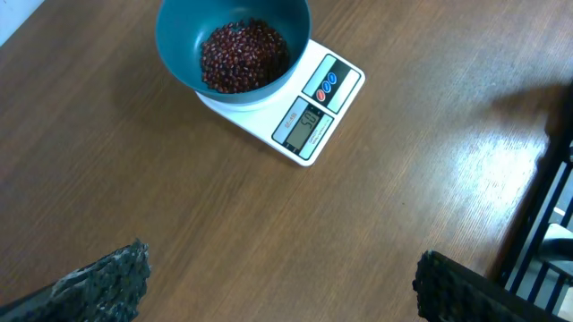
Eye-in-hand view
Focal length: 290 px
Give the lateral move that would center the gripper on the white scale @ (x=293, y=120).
right 0.3 inches
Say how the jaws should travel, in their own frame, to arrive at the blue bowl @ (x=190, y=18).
left 4.7 inches, up 2.9 inches, forward 12.7 inches
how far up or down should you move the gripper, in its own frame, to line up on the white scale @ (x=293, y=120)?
down 1.8 inches
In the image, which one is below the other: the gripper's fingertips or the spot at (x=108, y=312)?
the spot at (x=108, y=312)
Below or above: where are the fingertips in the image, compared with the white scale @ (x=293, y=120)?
below
